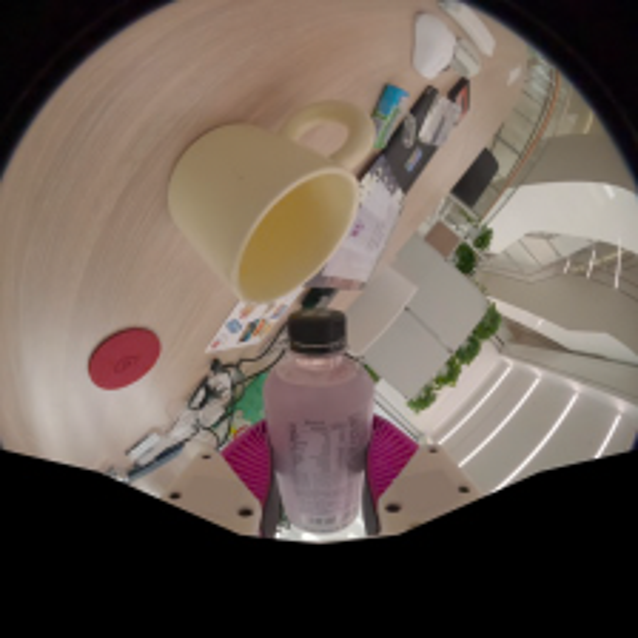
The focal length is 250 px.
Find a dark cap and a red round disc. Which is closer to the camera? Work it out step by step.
Dark cap: at (320, 331), depth ≈ 9.9 cm
Red round disc: at (123, 357), depth ≈ 18.2 cm
Comparison: 9.9 < 18.2
Closer: dark cap
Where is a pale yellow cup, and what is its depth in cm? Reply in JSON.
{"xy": [263, 206], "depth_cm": 9.3}
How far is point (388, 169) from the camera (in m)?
0.302
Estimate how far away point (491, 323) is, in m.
2.597
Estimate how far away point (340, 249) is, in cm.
36.7
